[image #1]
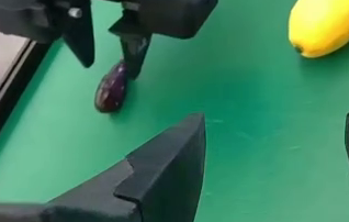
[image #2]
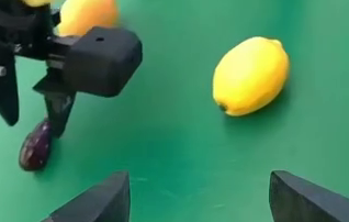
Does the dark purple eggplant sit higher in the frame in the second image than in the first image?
no
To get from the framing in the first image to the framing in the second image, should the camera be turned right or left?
right
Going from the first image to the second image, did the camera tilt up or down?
up
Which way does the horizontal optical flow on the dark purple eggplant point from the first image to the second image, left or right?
left
